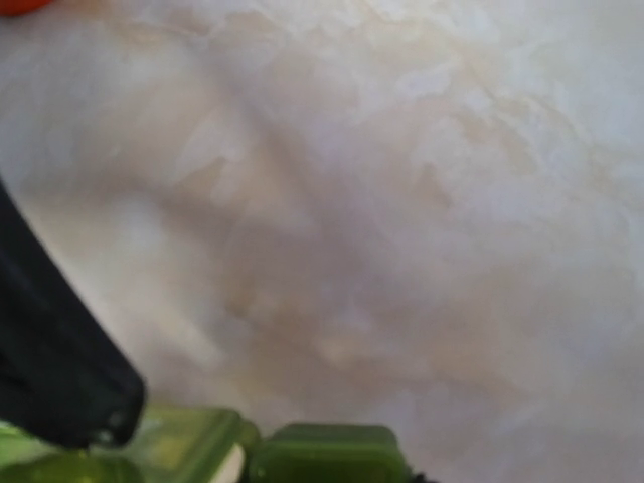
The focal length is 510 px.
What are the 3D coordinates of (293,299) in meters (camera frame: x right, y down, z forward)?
(-0.006, 0.013, 0.119)

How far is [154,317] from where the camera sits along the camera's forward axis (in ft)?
0.401

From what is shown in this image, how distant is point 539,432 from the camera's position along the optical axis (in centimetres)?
10.7

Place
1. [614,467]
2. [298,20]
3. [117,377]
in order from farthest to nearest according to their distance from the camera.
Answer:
[298,20] > [614,467] > [117,377]

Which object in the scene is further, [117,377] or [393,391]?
[393,391]

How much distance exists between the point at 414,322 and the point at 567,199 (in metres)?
0.047

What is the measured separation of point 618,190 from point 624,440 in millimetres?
59

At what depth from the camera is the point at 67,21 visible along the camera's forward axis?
14.2cm

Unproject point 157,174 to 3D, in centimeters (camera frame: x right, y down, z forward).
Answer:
(-4.1, -1.7, 12.9)

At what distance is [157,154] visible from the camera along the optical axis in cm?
13.0

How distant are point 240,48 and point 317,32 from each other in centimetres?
2.1

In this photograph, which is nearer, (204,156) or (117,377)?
(117,377)

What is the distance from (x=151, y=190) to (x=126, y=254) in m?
0.017

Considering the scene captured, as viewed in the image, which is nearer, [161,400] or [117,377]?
[117,377]

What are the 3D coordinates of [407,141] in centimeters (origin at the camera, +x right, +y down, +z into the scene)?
(2.2, -2.4, 12.2)

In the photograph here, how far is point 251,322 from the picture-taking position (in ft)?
0.392

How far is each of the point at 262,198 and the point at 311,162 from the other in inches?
0.59

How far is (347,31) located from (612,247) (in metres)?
0.086

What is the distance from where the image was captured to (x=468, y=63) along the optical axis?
124mm

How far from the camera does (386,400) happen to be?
0.113 meters

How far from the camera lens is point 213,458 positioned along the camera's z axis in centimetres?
9.3

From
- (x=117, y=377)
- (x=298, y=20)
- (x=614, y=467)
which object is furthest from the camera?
(x=298, y=20)

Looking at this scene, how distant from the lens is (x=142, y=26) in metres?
0.137
